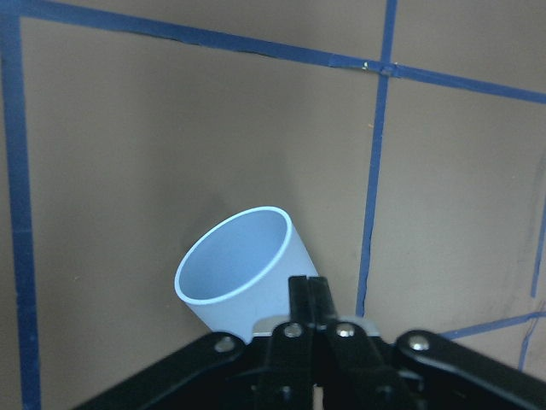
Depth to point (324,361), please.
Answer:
Depth: 11.1cm.
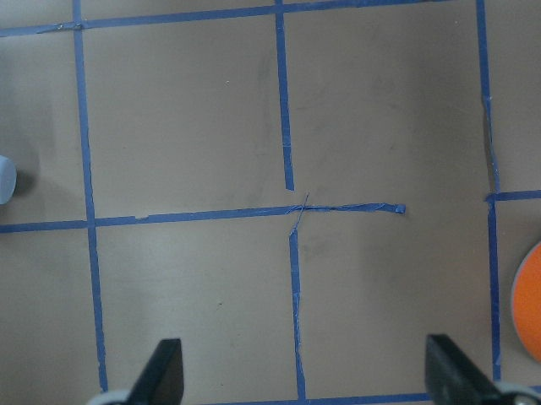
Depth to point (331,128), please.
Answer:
Depth: 46.3cm.
